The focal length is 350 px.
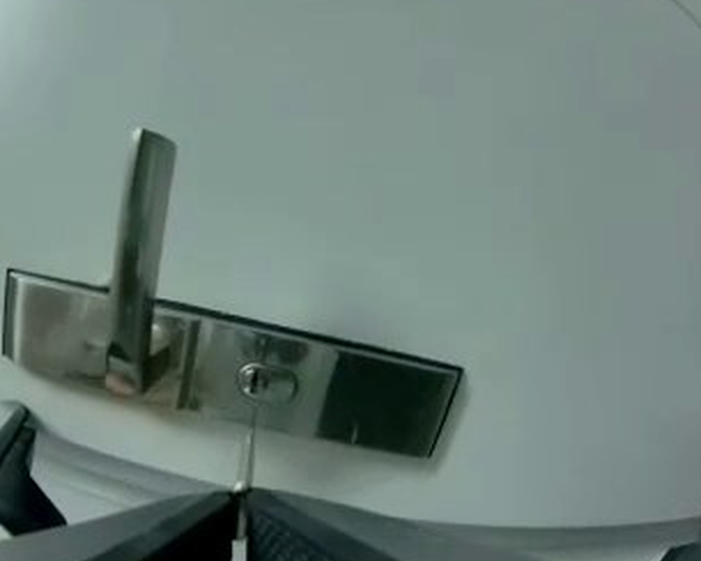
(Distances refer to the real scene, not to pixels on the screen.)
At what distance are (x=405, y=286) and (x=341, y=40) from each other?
157mm

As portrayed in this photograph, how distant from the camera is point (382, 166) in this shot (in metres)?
0.212

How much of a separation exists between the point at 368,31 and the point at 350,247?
5.43 inches

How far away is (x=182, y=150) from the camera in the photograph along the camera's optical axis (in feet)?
0.617

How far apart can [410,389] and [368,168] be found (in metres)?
0.138

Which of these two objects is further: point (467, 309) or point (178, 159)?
point (467, 309)

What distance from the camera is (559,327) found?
0.246 metres

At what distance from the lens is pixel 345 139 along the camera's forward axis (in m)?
0.207

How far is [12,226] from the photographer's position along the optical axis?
166 mm

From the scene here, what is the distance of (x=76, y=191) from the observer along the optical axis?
0.576 ft

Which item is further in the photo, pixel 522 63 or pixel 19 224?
pixel 522 63

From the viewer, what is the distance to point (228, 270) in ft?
0.653

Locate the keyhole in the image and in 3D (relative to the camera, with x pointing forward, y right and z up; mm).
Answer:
[267,380], at (202, -49, -61)

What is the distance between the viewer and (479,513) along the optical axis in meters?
0.248

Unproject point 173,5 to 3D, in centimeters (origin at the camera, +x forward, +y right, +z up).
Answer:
(17.9, -10.0, 18.5)

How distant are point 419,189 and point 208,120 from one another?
0.133 metres

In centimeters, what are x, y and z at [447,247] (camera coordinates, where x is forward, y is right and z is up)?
(22.3, 6.0, 2.1)
